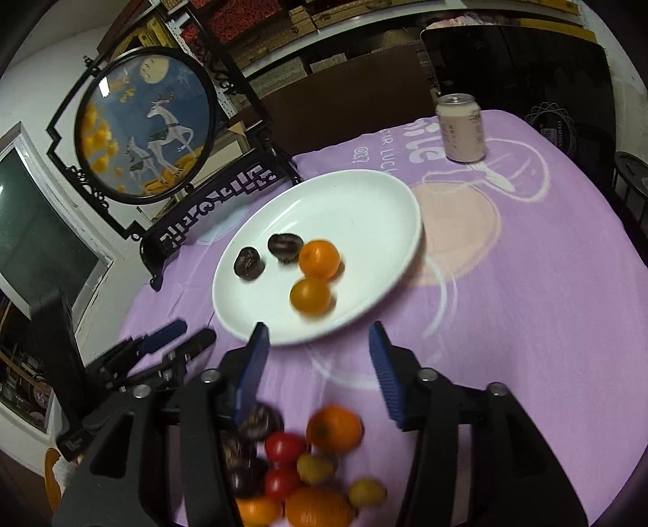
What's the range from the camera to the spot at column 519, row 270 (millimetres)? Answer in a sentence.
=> The depth of the spot at column 519, row 270 is 165mm.
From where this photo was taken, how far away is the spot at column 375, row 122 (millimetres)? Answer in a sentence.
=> The spot at column 375, row 122 appears at a camera distance of 903mm.
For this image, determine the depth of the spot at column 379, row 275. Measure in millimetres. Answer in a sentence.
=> The distance from the camera to the spot at column 379, row 275 is 226mm.
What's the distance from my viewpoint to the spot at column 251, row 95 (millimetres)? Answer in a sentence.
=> The spot at column 251, row 95 has a depth from the camera of 337mm.
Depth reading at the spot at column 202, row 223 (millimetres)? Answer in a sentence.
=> The distance between the lens and the spot at column 202, row 223 is 487mm.
